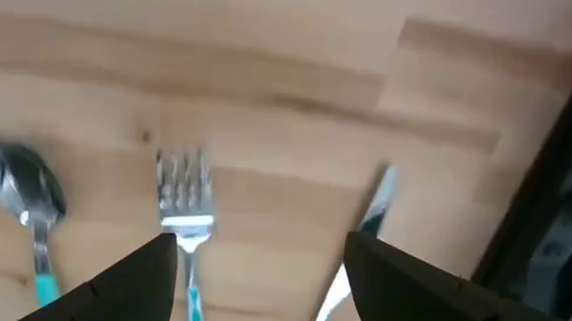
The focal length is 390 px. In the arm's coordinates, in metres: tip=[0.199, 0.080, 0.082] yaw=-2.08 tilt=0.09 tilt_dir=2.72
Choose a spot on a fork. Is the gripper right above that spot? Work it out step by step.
Fork: pixel (185, 189)
Going straight down, the gripper lands at: (251, 141)
Gap right in the image ≈ -0.034 m
Gap up in the image ≈ -0.027 m
Image right, in the arm's axes = (cos(yaw), sin(yaw)) = (cos(-2.08), sin(-2.08)) = (-0.487, -0.873)
Image up, in the arm's axes = (-sin(yaw), cos(yaw)) = (0.873, -0.487)
Move = gap right × image right + gap up × image up = -0.034 × (-0.487, -0.873) + (-0.027) × (0.873, -0.487) = (-0.007, 0.043) m
Target = tip + move = (0.199, 0.080) + (-0.007, 0.043) = (0.192, 0.123) m
Length of the move = √((-0.007)² + 0.043²) = 0.044 m
Lined up (within 0.02 m)? 0.044 ≥ 0.02, so no
